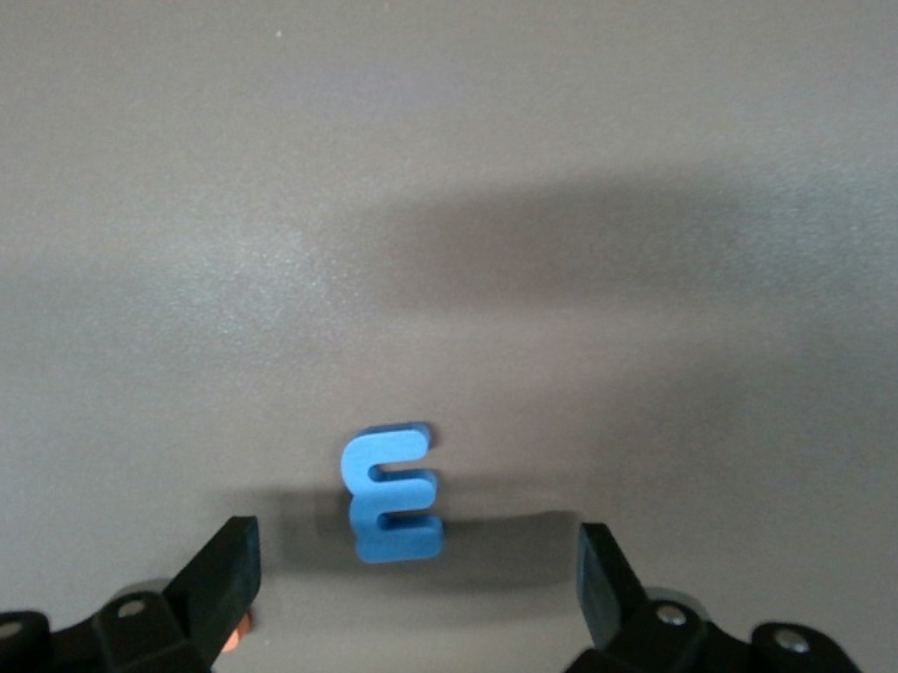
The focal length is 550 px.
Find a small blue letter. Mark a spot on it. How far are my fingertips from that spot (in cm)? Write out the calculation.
Where the fingertips would meet: at (419, 547), depth ≈ 16.4 cm
Small blue letter: at (387, 539), depth ≈ 15.0 cm
Ahead = object depth - fingertip depth = 15.0 - 16.4 = -1.4 cm
Right of the fingertips ≈ -0.8 cm
Down from the fingertips ≈ -0.8 cm
Total distance = √(ahead² + right² + down²) = √((-1.4)² + (-0.8)² + (-0.8)²) = 1.8 cm
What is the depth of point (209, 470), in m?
0.16
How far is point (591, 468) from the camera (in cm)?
15.1
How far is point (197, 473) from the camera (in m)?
0.16
